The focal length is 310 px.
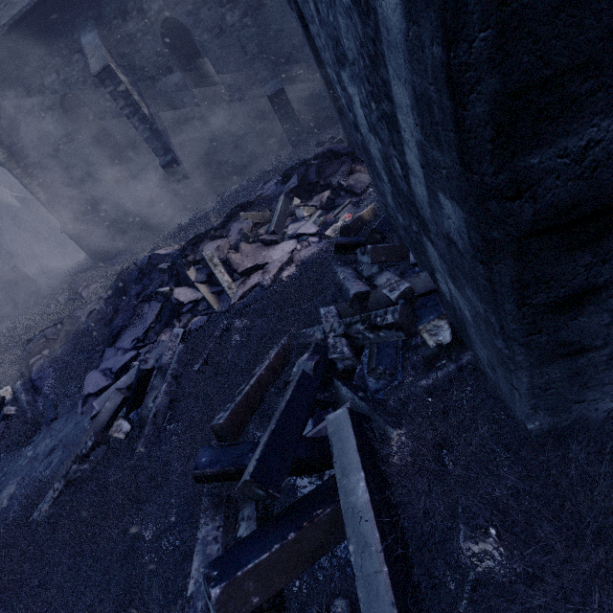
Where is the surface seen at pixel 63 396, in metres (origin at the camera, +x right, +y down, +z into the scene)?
(-4.29, 1.58, 5.41)

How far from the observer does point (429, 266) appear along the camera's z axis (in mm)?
2389

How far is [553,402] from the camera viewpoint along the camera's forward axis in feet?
4.82

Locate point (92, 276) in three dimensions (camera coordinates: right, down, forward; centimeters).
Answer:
(-768, -108, 1100)

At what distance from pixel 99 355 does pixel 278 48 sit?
430 inches

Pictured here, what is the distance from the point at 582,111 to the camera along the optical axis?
2.34 feet

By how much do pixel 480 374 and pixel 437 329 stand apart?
0.43 metres

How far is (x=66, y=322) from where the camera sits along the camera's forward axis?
763 centimetres

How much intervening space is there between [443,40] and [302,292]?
3.26m

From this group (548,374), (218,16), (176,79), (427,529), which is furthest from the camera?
(176,79)

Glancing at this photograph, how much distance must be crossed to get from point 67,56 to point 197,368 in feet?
41.6

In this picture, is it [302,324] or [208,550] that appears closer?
[208,550]

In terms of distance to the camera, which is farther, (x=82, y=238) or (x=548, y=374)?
(x=82, y=238)

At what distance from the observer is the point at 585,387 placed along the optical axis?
137cm

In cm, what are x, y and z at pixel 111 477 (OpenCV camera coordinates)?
(-188, 165, 296)

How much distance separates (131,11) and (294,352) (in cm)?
1257

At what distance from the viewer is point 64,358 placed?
659 centimetres

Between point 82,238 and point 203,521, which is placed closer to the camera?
point 203,521

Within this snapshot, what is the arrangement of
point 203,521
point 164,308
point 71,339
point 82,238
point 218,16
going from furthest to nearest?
1. point 82,238
2. point 218,16
3. point 71,339
4. point 164,308
5. point 203,521

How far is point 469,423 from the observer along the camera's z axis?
1897mm

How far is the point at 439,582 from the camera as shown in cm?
147

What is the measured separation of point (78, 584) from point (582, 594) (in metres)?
3.34

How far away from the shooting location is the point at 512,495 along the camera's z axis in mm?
1561
